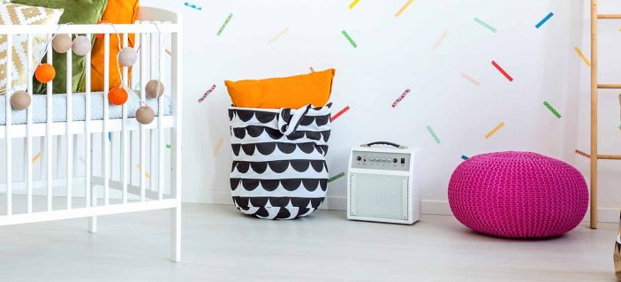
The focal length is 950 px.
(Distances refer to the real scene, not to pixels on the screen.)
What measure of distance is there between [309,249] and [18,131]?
3.23 feet

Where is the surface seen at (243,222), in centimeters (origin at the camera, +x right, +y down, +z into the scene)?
(-24, 29, 342)

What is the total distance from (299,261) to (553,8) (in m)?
1.44

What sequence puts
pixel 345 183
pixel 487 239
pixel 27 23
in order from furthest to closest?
pixel 345 183, pixel 487 239, pixel 27 23

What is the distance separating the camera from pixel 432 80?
3622 millimetres

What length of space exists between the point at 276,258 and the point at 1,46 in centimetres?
99

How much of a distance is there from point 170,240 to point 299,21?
1291mm

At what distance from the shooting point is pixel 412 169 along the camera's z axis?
3382mm

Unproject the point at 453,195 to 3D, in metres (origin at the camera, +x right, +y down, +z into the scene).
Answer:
(0.49, 0.19, 3.27)

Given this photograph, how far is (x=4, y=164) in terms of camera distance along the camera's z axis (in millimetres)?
4094

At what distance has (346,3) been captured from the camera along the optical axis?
12.1 ft

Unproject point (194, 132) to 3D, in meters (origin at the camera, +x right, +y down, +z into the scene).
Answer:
(-0.47, -0.04, 3.87)

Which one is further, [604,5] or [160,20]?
[604,5]

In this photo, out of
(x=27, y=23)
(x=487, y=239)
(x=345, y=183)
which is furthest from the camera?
(x=345, y=183)

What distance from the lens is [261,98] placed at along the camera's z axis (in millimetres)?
3560

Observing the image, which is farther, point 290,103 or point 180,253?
point 290,103

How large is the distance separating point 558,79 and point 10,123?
202cm

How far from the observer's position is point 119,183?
9.71 ft

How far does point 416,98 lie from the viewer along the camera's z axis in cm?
365

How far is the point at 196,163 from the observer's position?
3.88 meters

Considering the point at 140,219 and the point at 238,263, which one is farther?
the point at 140,219

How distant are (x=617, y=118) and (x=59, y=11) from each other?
203 centimetres

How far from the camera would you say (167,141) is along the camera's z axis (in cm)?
393
